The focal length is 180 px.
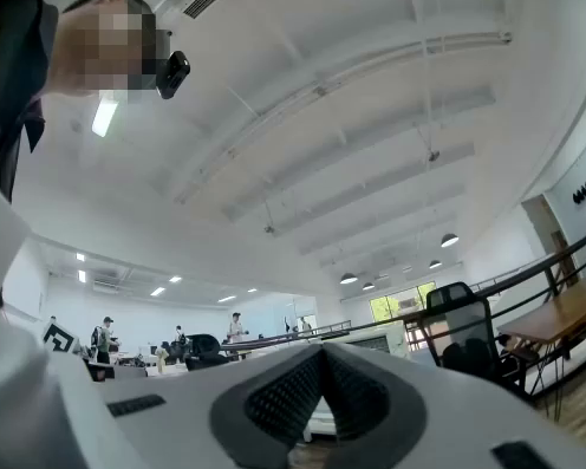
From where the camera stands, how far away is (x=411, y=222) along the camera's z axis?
4.666 metres

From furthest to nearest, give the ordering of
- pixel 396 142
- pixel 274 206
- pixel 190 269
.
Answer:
pixel 274 206
pixel 190 269
pixel 396 142

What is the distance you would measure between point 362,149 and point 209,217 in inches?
127.32

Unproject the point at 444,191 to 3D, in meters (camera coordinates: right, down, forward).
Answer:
(4.031, -1.280, 3.756)

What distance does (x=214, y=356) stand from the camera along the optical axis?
1.047 meters

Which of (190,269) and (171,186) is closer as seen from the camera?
(171,186)

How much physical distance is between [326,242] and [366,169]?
8.434ft

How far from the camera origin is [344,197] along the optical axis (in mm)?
4033

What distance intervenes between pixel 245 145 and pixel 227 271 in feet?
8.287

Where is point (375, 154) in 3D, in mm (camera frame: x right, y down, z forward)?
(1468, -1530, 2967)

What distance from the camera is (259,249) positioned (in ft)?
15.099

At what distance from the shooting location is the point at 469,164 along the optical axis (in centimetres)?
291.1

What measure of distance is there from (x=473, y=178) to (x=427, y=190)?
4.305ft

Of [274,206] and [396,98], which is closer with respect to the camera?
[396,98]

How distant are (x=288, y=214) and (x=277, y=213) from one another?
0.304 meters

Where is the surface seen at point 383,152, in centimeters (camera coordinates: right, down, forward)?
(162.8, -157.0, 294.1)

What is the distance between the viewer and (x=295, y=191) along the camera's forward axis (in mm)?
3724

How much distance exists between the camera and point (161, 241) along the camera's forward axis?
2851 mm

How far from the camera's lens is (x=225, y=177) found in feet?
9.780

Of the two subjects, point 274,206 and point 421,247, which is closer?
point 274,206

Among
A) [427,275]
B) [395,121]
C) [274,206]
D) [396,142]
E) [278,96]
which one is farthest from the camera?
[427,275]

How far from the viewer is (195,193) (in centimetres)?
296.8

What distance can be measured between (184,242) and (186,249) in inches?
5.31
